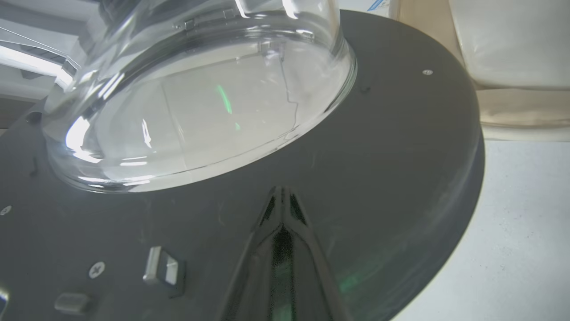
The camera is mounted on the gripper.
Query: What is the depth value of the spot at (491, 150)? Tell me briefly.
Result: The camera is 16.3 in from the spot at (491, 150).
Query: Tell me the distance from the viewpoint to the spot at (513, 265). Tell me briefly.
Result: Looks like 16.0 in.
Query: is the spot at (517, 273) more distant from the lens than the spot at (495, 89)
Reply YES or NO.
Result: YES
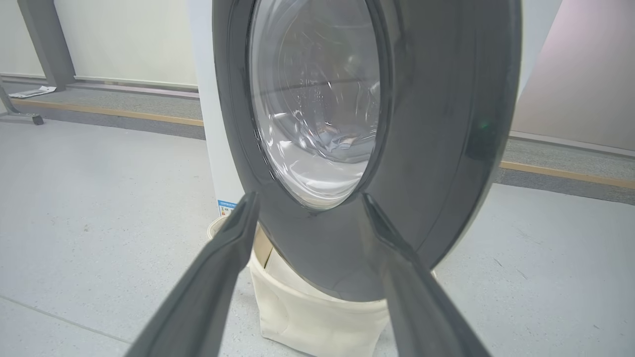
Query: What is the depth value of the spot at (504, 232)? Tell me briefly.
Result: The camera is 32.4 in from the spot at (504, 232).
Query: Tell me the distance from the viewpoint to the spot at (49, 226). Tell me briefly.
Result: Looks like 28.3 in.
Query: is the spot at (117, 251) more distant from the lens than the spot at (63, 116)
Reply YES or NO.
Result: NO
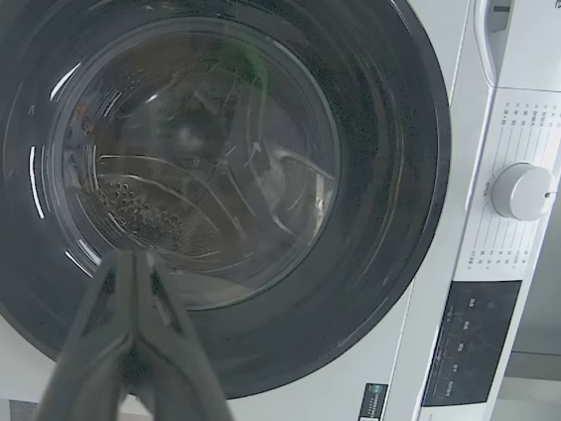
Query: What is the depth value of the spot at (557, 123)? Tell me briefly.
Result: The camera is 21.3 in from the spot at (557, 123).
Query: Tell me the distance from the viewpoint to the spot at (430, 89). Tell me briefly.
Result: Looks like 18.3 in.
